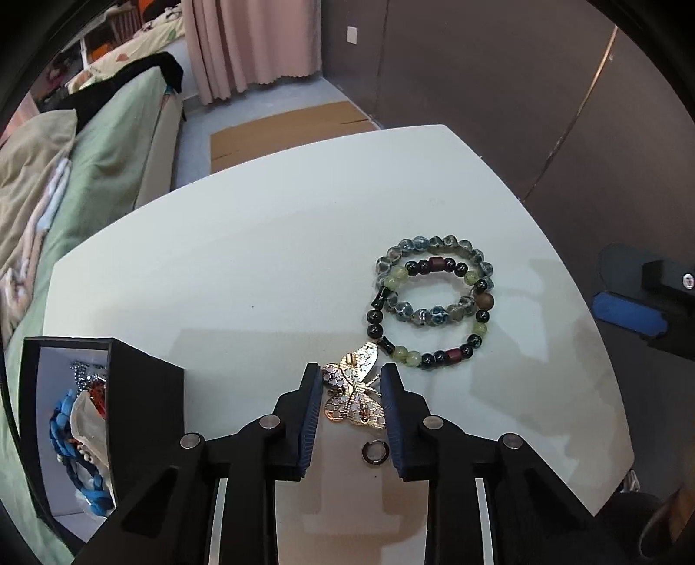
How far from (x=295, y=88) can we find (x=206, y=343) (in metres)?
1.564

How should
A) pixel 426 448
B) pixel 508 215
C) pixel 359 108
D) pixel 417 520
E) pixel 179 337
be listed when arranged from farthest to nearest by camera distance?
1. pixel 359 108
2. pixel 508 215
3. pixel 179 337
4. pixel 417 520
5. pixel 426 448

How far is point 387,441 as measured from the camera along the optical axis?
114 millimetres

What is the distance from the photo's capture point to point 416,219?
16.4cm

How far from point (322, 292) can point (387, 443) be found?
8.4 cm

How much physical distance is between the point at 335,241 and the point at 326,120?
3.542 ft

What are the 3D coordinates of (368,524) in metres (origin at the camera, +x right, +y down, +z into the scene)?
(0.009, 0.107, 0.095)

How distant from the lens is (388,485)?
10.5cm

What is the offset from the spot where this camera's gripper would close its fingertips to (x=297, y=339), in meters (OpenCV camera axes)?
(-0.026, -0.016, 0.002)

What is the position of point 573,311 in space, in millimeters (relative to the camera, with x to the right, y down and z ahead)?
(156, 7, 138)

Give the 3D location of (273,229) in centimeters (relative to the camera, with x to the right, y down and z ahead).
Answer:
(-4.8, -4.5, 15.9)

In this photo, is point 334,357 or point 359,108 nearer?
point 334,357

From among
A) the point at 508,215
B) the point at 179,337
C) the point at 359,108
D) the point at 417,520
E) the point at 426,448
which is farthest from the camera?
the point at 359,108

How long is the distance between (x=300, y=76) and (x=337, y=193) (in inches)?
65.72

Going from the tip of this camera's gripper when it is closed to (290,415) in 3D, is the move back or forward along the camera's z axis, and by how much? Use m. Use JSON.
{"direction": "back", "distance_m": 0.049}

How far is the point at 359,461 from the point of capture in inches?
4.32

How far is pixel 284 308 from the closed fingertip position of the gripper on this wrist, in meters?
0.047

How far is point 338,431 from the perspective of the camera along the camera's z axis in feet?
0.379

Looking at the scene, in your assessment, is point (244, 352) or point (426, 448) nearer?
point (426, 448)

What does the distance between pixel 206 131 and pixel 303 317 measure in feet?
4.325

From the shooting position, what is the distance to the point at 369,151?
0.627ft

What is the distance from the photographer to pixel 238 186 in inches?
6.89

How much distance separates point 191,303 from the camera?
0.138 m

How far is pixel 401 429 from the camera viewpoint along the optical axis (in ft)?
0.239

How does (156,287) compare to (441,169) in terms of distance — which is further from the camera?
(441,169)

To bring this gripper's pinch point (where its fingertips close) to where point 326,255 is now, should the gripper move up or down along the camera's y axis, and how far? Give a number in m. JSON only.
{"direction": "up", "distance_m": 0.062}

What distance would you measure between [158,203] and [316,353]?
0.602 feet
